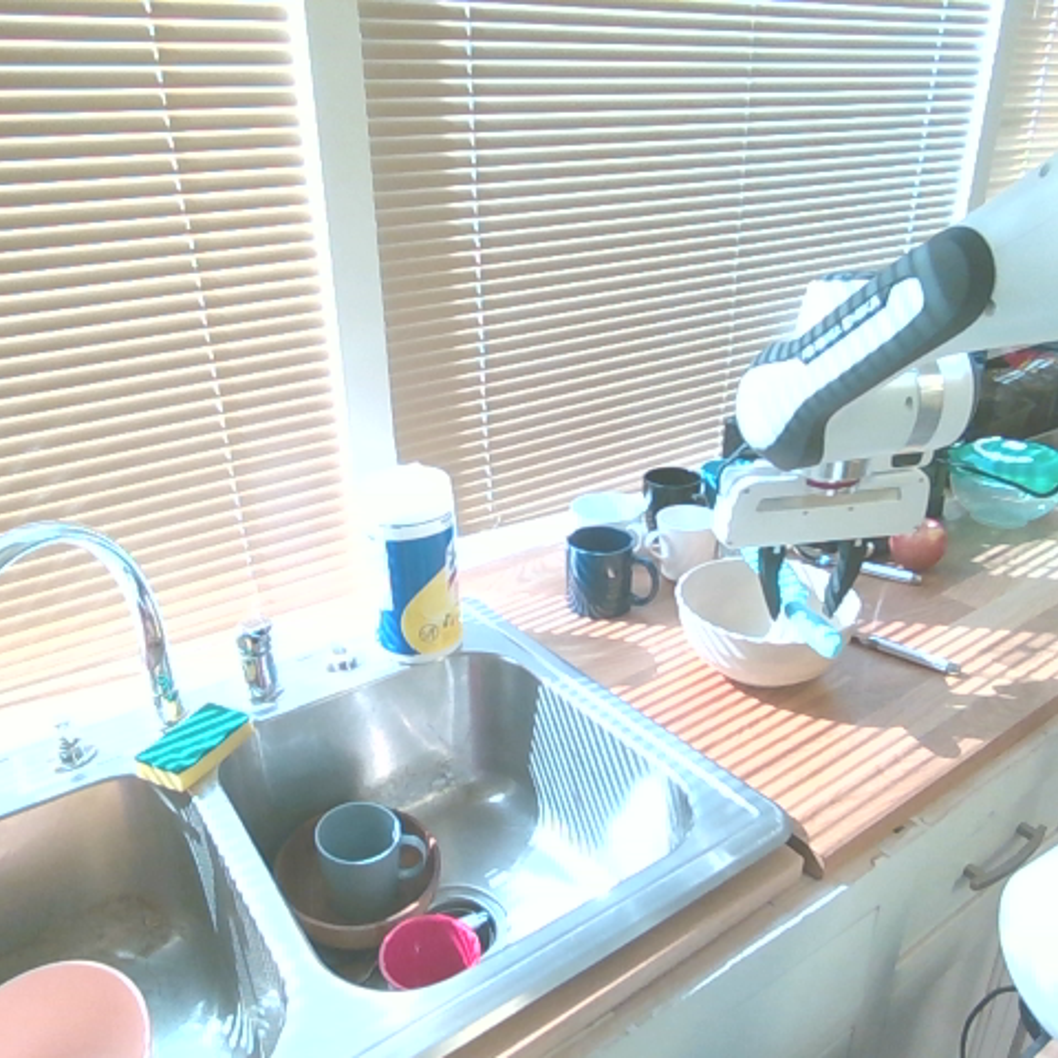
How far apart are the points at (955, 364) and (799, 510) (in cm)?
20.5
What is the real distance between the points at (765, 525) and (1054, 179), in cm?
41.3
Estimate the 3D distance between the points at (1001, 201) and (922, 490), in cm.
38.0
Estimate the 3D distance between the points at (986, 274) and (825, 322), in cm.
11.7
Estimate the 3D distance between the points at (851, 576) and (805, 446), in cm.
28.2
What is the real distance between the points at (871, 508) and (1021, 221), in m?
0.39
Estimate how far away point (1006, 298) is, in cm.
48.0
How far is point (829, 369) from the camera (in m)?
0.59
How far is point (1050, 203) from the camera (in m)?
0.45
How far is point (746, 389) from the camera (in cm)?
67.5
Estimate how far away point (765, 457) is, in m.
0.67
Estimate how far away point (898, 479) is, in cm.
79.9
